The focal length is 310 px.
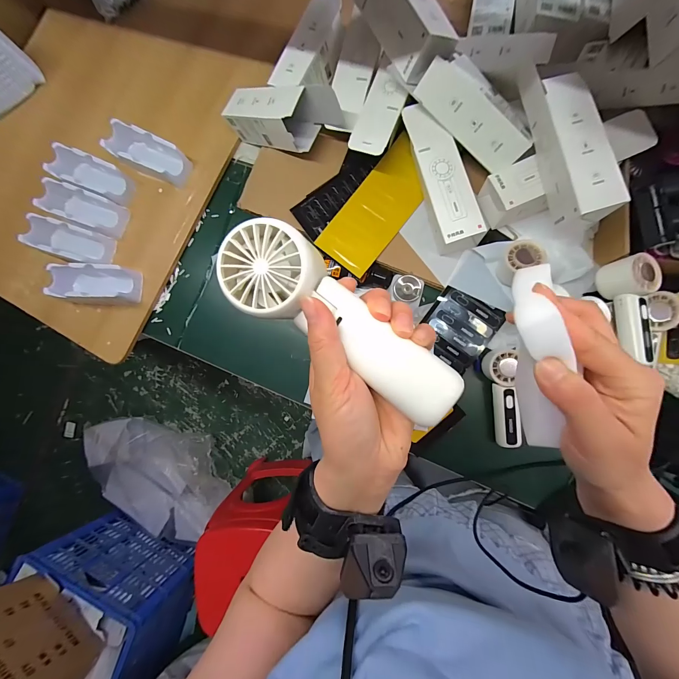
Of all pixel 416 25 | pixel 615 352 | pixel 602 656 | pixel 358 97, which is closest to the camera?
pixel 615 352

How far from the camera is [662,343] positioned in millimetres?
476

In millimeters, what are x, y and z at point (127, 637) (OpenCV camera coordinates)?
(-622, 875, 911)

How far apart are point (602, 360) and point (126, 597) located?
4.631 ft

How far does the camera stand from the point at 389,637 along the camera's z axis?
204mm

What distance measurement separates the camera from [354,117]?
52.3cm

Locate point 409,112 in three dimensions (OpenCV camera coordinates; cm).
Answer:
(11.2, -36.4, 49.8)

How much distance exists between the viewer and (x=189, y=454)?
1181mm

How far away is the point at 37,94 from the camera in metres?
0.704

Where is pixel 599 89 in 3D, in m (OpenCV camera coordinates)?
(0.388, -0.373, 0.463)

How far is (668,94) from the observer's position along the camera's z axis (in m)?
0.429

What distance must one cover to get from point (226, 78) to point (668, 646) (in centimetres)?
100.9

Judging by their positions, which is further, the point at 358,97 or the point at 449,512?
the point at 358,97

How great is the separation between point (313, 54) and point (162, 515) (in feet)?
5.063

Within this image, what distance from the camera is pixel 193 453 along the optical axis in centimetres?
118.8

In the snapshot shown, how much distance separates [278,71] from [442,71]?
285mm

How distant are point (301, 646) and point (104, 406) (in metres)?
1.570

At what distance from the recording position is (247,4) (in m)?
0.662

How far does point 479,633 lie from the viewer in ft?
0.684

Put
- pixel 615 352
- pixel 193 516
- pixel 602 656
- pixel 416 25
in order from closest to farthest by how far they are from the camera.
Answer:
pixel 615 352 → pixel 602 656 → pixel 416 25 → pixel 193 516

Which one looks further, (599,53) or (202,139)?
(202,139)

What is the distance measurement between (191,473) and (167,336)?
0.780 metres
